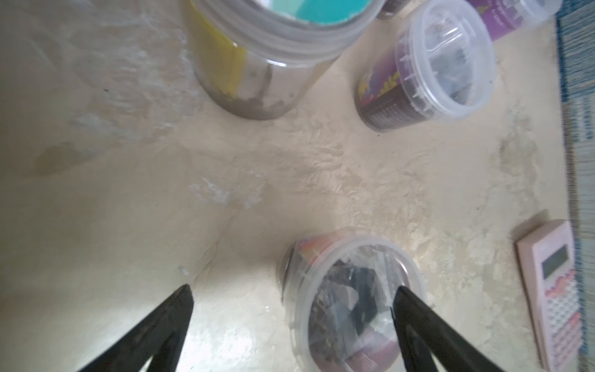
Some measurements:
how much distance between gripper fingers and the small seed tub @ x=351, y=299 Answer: I'd put it at 0.027 m.
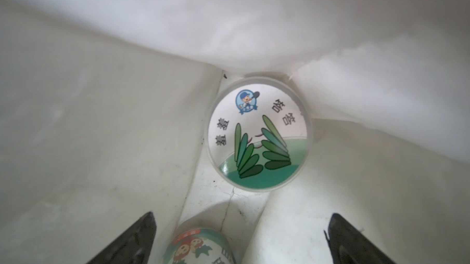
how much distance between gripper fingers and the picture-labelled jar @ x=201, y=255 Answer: I'd put it at 0.103 m.
